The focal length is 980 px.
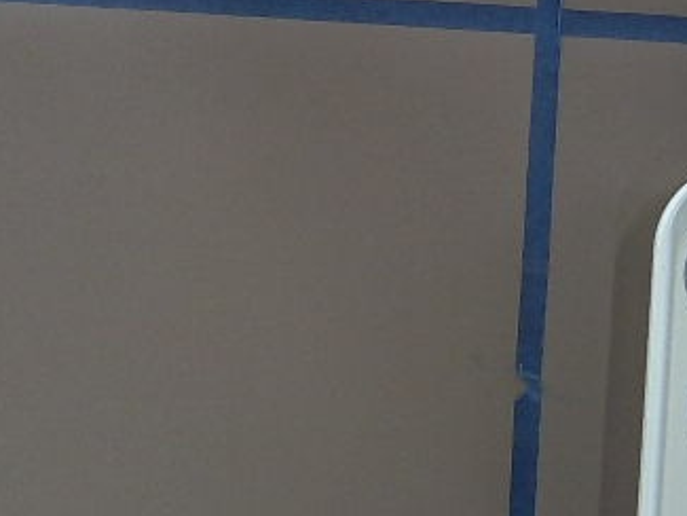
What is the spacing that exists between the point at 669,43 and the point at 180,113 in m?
0.184

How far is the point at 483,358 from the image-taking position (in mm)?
368

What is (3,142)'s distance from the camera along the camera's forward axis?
365 millimetres

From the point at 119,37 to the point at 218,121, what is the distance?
4.7 cm

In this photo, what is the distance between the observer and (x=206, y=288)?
1.207ft

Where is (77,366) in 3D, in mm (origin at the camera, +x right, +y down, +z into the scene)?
(-98, 40, 370)

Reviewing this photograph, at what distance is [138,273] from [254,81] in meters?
0.083

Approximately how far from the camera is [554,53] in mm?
362

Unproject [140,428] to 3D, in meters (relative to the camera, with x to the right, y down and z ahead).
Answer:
(-0.075, 0.063, 0.370)

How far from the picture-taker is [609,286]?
36.7 cm

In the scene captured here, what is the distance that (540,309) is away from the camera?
36.7 cm

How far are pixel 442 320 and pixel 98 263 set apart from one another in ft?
0.423

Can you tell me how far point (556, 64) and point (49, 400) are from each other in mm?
225

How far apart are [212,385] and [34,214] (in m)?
0.090

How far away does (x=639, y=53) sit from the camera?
0.361m

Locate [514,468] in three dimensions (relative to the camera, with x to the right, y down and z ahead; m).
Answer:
(0.064, 0.079, 0.370)

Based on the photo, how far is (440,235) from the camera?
36.6 cm

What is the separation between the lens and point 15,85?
1.195ft
